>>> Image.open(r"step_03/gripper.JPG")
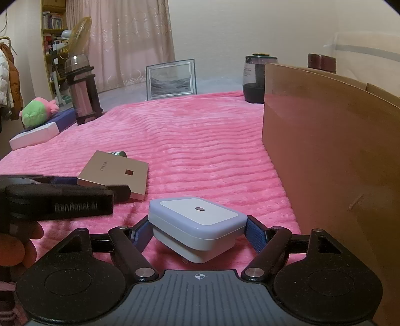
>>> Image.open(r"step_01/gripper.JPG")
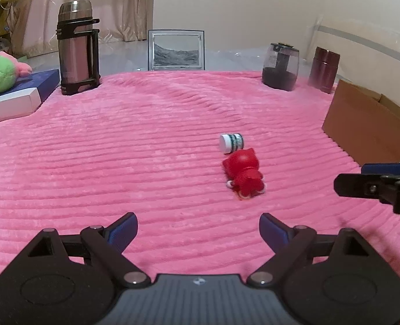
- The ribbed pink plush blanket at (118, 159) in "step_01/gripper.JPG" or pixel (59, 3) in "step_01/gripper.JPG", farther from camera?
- Pixel (59, 3) in "step_01/gripper.JPG"
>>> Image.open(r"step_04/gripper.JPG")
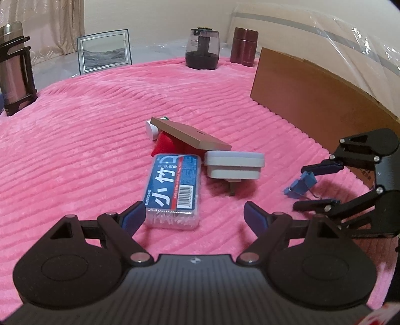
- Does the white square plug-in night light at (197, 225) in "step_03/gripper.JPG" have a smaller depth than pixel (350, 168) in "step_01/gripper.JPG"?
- Yes
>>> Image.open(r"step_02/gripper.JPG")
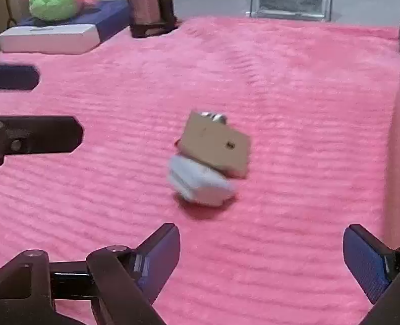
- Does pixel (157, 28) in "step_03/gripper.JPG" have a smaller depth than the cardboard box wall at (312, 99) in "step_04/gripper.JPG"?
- No
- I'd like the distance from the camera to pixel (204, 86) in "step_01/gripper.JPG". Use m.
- 0.559 m
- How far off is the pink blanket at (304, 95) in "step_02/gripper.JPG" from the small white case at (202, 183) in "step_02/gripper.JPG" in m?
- 0.272 m
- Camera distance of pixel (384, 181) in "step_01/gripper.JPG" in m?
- 0.113 m
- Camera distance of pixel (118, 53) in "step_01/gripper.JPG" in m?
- 1.004 m
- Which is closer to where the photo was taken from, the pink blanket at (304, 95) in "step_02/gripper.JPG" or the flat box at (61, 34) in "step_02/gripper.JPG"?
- The pink blanket
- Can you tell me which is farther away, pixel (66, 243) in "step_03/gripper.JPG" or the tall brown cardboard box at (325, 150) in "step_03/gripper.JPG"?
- The tall brown cardboard box at (325, 150) in "step_03/gripper.JPG"
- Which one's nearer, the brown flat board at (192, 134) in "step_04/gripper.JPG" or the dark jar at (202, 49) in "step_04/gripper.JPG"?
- The brown flat board
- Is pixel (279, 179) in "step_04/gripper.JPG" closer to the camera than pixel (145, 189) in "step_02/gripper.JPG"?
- Yes
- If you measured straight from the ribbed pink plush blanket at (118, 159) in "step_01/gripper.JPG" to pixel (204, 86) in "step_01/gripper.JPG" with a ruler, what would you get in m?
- 0.345 m
